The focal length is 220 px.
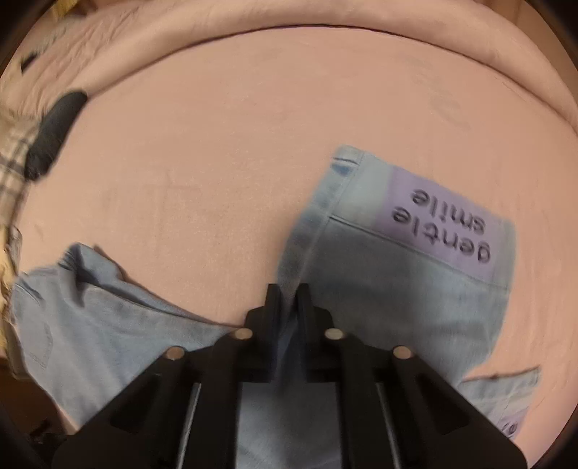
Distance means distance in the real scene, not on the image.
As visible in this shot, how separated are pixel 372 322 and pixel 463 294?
6.1cm

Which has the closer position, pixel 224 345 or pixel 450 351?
pixel 224 345

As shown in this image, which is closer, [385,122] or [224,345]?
[224,345]

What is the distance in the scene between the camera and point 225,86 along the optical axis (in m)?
0.175

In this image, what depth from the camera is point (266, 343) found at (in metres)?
0.076

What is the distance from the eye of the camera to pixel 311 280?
0.118 m

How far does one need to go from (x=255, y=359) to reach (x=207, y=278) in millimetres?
69

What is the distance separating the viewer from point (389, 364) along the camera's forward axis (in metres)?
0.065

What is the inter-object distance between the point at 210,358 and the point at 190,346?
0.216 ft

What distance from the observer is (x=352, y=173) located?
130 mm

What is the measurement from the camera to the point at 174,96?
188mm

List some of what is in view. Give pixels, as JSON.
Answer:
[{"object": "plaid pillow", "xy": [11, 170]}]

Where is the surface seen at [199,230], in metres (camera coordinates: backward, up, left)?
(-0.136, 0.004, 0.059)

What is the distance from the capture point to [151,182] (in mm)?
156

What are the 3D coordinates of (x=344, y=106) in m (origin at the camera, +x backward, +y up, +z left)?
(-0.145, 0.099, -0.041)

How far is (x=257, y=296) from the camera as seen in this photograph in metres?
0.118

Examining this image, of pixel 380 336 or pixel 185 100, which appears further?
pixel 185 100

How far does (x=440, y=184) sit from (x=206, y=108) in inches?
7.90
